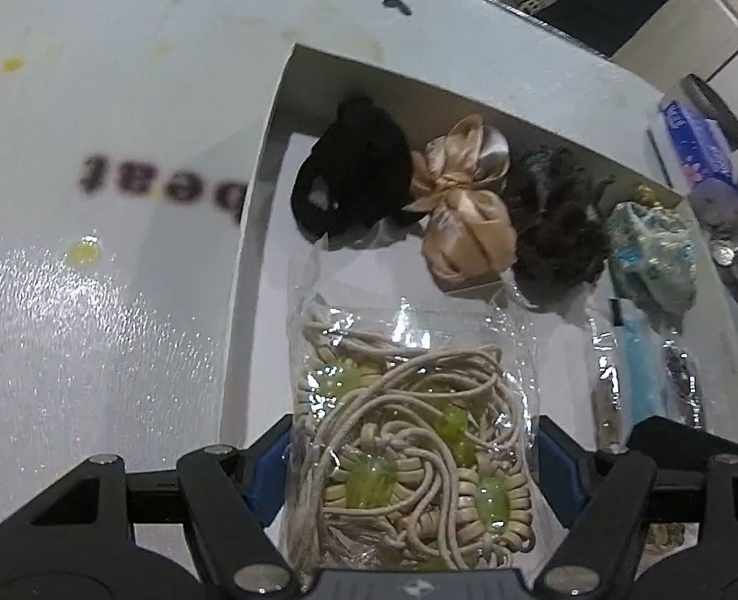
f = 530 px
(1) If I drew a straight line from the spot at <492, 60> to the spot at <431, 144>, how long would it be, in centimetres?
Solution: ~20.1 centimetres
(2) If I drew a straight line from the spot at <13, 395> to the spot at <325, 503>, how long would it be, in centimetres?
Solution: ~14.4 centimetres
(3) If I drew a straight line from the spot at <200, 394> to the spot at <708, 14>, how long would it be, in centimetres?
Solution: ~232.1 centimetres
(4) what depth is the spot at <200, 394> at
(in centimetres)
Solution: That's 20.8 centimetres.
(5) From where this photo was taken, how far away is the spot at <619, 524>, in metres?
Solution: Around 0.070 metres.
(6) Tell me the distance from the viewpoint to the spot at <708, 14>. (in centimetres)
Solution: It's 157.1 centimetres away.
